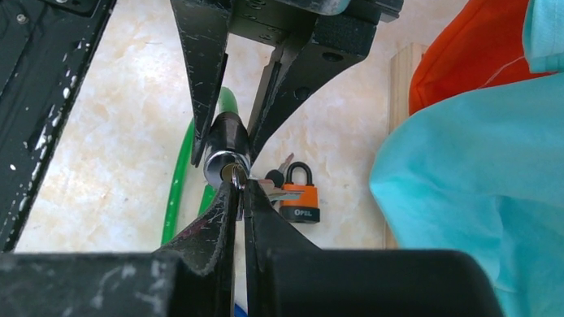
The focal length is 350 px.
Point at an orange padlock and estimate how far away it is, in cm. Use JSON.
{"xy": [300, 210], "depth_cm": 39.7}
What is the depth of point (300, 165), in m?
0.429
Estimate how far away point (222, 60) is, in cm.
14.4
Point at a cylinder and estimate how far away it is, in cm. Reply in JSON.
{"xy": [226, 154], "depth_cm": 15.4}
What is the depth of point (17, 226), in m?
0.348
